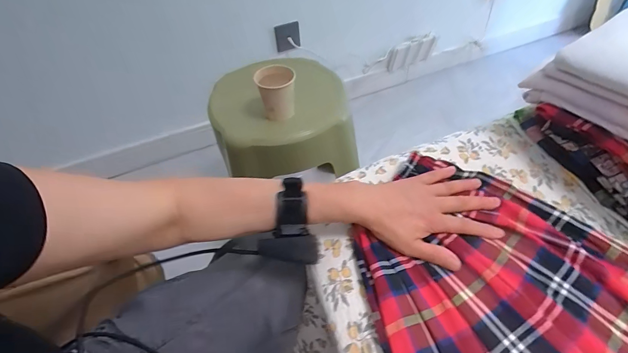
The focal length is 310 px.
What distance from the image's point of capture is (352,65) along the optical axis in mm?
1263

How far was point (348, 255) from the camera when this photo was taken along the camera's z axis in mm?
391

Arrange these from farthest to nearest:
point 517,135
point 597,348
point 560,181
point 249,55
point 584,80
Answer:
point 249,55
point 517,135
point 560,181
point 584,80
point 597,348

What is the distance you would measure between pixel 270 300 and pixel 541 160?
447mm

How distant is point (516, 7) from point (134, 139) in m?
1.685

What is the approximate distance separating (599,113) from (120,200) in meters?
0.547

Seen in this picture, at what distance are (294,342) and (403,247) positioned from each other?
0.236 metres

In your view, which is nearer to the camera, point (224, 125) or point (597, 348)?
point (597, 348)

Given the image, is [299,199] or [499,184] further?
[499,184]

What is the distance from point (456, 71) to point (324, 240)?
53.18 inches

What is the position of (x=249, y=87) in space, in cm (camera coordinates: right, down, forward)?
(-12.7, -17.6, 61.9)

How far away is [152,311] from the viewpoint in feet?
1.395

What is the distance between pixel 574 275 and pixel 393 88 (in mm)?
1198

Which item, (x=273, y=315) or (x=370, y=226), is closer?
(x=370, y=226)

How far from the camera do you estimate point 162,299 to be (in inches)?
17.16

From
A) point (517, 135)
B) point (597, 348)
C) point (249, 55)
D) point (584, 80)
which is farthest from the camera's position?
point (249, 55)

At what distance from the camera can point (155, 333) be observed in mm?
410

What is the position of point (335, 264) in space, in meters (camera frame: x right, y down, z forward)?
(0.026, 0.108, 0.388)

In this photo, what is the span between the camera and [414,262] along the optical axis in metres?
0.369

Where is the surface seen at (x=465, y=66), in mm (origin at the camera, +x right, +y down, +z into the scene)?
(721, -525, 1496)

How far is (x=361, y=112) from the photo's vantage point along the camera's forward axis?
136.0cm

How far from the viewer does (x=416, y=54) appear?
137.4 centimetres

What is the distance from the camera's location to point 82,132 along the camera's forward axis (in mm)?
789
